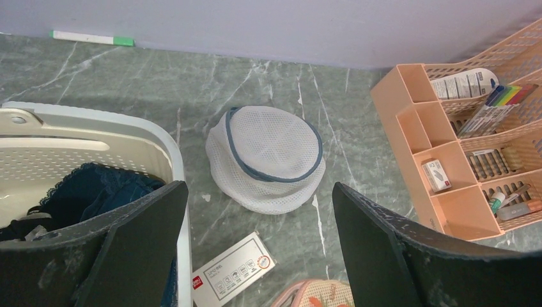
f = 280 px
**Sideways move to line up with the cream basket at pixel <57, 137>, please. Use centimetres. No need to be exact. Leave out the unit. Use signs: + is right.**
-19

**In this picture, how far from the camera is the cream basket at pixel <57, 137>? Use centimetres. No need to be exact. Leave out the unit.**
25

**How much farther forward along the tool axis is the laundry bag at pixel <264, 143> than the fingertips? Use centimetres. No need to be exact. Leave out the unit.**
21

